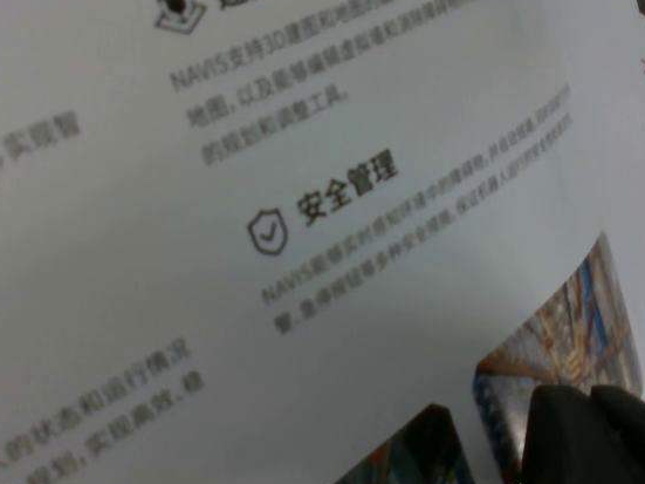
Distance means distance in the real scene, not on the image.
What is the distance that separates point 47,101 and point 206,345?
3.6 cm

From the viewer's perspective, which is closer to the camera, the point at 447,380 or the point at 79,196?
the point at 79,196

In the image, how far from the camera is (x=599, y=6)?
0.169 meters

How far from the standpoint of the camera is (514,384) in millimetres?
130

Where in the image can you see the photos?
(556, 324)

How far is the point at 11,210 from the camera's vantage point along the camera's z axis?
0.269 feet

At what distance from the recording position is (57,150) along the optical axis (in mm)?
85

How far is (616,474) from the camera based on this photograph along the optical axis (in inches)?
3.28

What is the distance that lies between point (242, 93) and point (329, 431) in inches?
2.00

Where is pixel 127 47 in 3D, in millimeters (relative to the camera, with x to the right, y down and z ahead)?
(-25, -24, 89)

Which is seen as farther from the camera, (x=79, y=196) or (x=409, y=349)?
(x=409, y=349)

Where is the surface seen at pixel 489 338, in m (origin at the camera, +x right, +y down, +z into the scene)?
(0.030, 0.017, 0.126)

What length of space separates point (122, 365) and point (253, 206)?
0.028 meters

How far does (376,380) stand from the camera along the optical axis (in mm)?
110

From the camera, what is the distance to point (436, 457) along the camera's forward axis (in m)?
0.117

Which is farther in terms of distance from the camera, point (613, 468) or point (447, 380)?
point (447, 380)

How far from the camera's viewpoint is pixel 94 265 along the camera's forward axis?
87 millimetres
